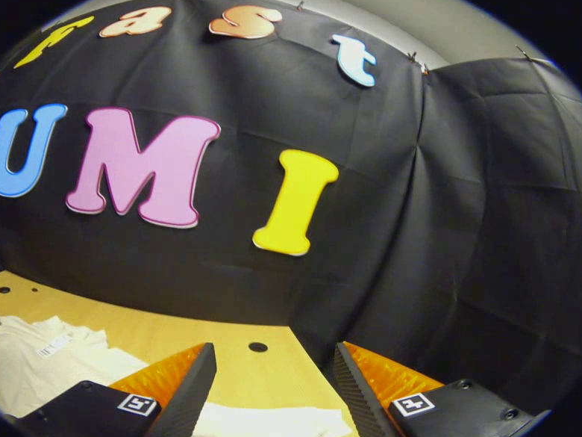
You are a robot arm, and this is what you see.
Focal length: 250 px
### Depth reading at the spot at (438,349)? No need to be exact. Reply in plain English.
516 millimetres from the camera.

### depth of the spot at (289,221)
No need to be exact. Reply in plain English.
I'd say 668 millimetres.

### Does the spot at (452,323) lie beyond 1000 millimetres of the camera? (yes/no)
No.

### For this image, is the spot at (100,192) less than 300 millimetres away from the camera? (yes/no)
No.

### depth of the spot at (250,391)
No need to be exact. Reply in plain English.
It's 362 millimetres away.

